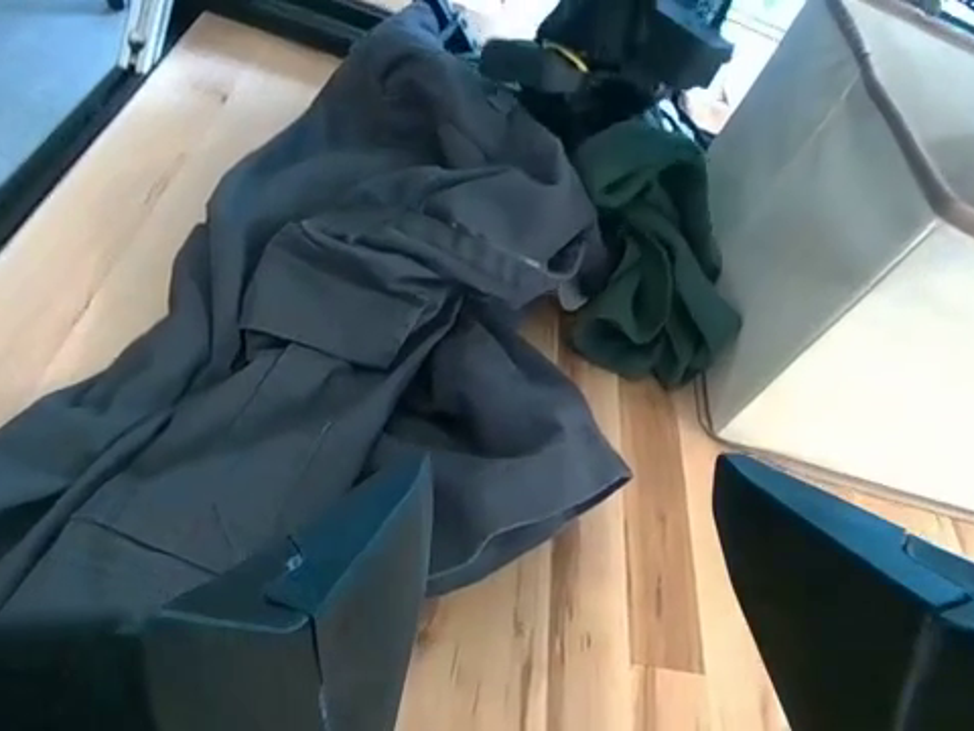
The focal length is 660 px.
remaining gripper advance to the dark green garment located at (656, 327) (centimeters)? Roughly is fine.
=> The fingertips would come level with the dark green garment located at (656, 327) after a forward move of 33 centimeters.
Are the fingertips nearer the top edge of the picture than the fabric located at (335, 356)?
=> No.
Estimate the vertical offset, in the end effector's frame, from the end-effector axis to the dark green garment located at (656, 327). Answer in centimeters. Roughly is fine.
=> The gripper's vertical error to the dark green garment located at (656, 327), expressed in its own frame, is 7 centimeters down.
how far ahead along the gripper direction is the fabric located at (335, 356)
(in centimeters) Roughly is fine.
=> Only counting the approach direction, the fabric located at (335, 356) is forward of the fingertip plane by 22 centimeters.
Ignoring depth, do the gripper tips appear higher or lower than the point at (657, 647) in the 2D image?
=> In the 2D image, the gripper tips appear higher than the point at (657, 647).
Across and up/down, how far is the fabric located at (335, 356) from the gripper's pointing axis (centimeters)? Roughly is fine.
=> Aligning the claw with the fabric located at (335, 356) in the gripper frame takes 11 centimeters left and 6 centimeters down.
